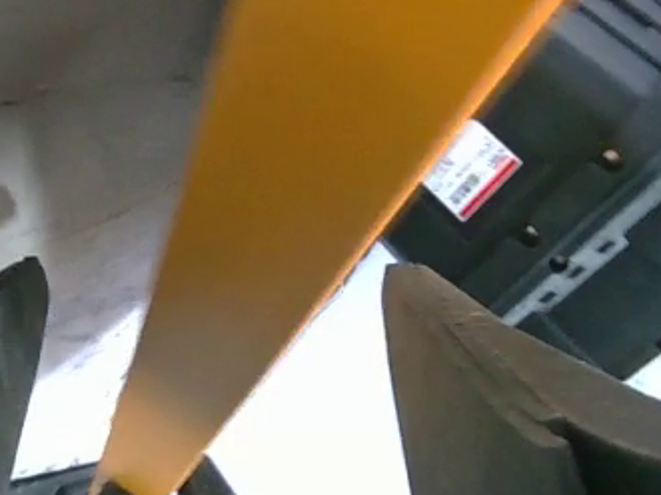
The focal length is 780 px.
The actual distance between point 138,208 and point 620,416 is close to 15.5 centimeters.
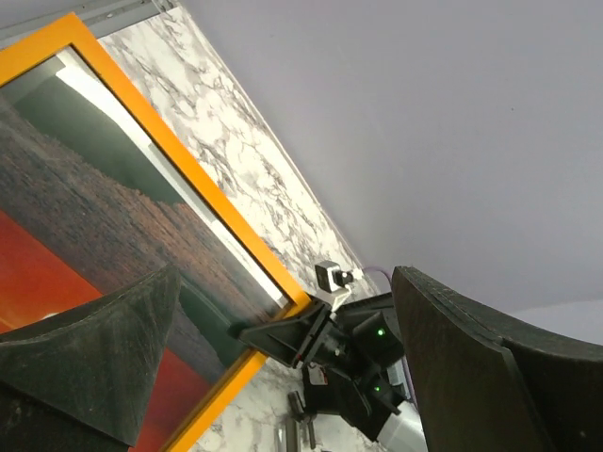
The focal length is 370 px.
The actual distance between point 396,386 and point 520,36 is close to 64.8 centimeters.
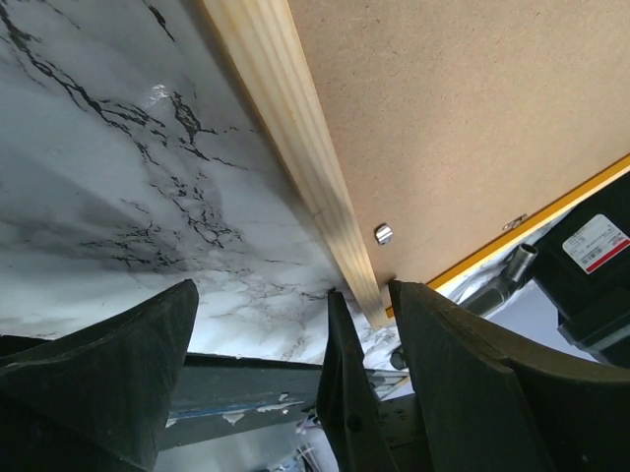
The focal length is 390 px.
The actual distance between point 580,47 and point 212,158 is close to 15.7 centimeters.
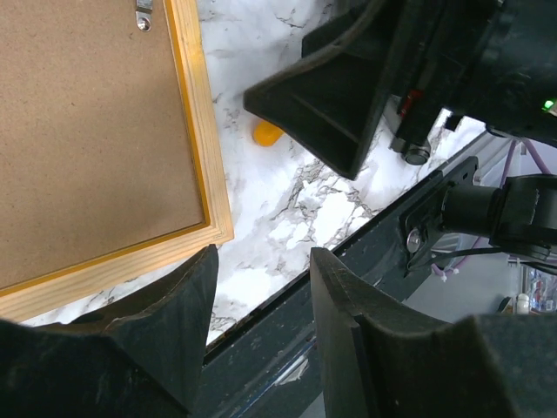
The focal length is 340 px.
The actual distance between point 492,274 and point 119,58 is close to 68.9 centimeters.
